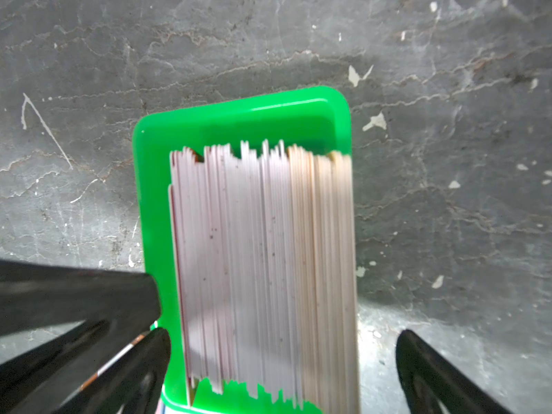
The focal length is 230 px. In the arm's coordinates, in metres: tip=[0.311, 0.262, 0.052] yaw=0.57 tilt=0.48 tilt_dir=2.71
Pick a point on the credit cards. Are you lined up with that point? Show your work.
Credit cards: pixel (265, 257)
Going straight down, the gripper lands at: (281, 340)
Offset right in the picture ≈ -0.003 m
Offset up in the picture ≈ 0.035 m
Picture right, in the arm's axes = (cos(yaw), sin(yaw)) = (cos(0.57), sin(0.57)) = (0.842, 0.540)
Picture up, in the arm's axes = (-sin(yaw), cos(yaw)) = (-0.540, 0.842)
Move = offset right × picture right + offset up × picture up = -0.003 × (0.842, 0.540) + 0.035 × (-0.540, 0.842) = (-0.021, 0.028) m
Target = tip + move = (0.311, 0.262) + (-0.021, 0.028) = (0.290, 0.290) m
Distance to move = √((-0.021)² + 0.028²) = 0.035 m
Lined up (within 0.02 m)? 0.035 ≥ 0.02, so no
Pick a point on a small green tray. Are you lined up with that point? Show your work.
Small green tray: pixel (238, 115)
Going straight down, the gripper lands at: (281, 340)
Offset right in the picture ≈ -0.018 m
Offset up in the picture ≈ 0.085 m
Picture right, in the arm's axes = (cos(yaw), sin(yaw)) = (cos(0.57), sin(0.57)) = (0.842, 0.540)
Picture up, in the arm's axes = (-sin(yaw), cos(yaw)) = (-0.540, 0.842)
Move = offset right × picture right + offset up × picture up = -0.018 × (0.842, 0.540) + 0.085 × (-0.540, 0.842) = (-0.061, 0.062) m
Target = tip + move = (0.311, 0.262) + (-0.061, 0.062) = (0.250, 0.324) m
Distance to move = √((-0.061)² + 0.062²) = 0.087 m
Lined up (within 0.02 m)? 0.087 ≥ 0.02, so no
